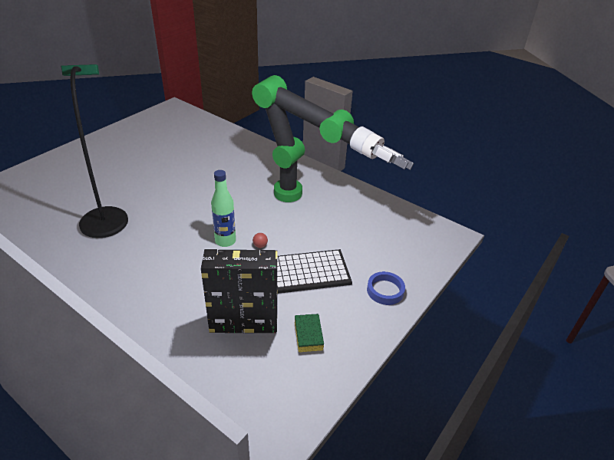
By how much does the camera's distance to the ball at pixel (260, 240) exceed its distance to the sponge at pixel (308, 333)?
0.23 metres

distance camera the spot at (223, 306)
1.15 metres

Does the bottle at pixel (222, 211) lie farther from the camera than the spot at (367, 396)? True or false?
false

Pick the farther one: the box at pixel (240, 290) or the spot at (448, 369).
the spot at (448, 369)

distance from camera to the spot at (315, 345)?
1.16 metres

